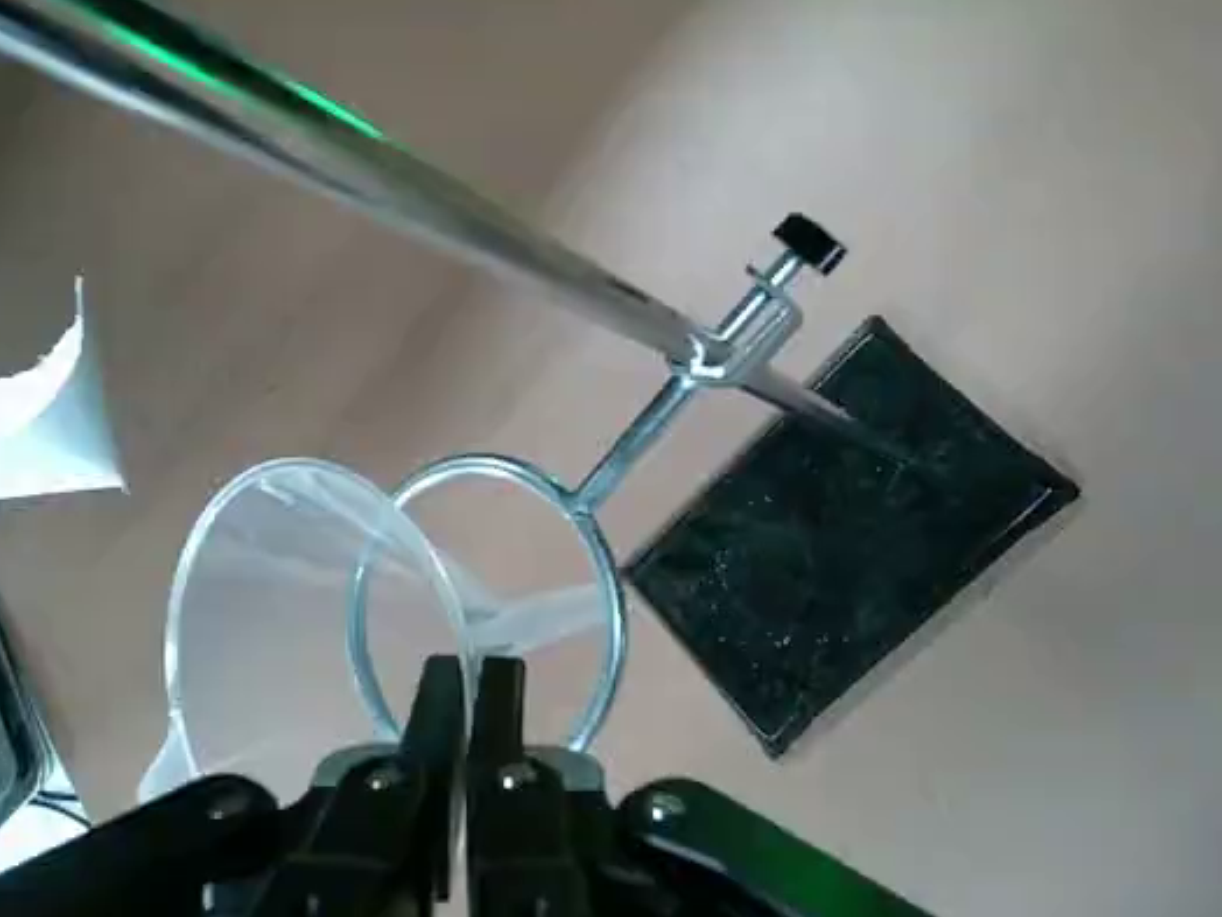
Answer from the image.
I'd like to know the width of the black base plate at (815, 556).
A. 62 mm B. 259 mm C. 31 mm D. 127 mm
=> D.
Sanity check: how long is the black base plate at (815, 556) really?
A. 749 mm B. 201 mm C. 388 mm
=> B.
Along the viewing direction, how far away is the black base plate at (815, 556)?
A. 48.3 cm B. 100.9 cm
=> A.
